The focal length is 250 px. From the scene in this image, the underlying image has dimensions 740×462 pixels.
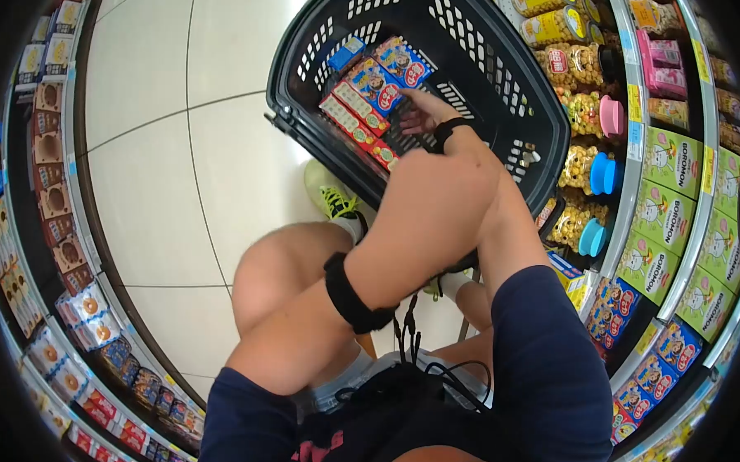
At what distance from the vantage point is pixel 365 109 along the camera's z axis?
0.51 metres

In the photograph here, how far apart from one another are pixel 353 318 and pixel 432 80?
24.90 inches

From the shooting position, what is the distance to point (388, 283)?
17.5 centimetres

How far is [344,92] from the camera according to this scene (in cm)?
49.1

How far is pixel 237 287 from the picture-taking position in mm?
266

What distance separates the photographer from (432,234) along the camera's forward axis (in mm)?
172

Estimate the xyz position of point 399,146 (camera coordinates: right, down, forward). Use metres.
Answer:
(0.079, -0.223, 0.645)

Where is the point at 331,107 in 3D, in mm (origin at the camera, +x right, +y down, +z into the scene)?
(-85, -268, 499)

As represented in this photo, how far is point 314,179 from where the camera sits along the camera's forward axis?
655mm

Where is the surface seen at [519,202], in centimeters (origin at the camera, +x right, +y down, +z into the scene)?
(18.1, -3.2, 26.7)

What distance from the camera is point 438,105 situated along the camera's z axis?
400 mm

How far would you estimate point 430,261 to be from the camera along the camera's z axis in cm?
17.9

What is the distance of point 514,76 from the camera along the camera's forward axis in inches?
13.22
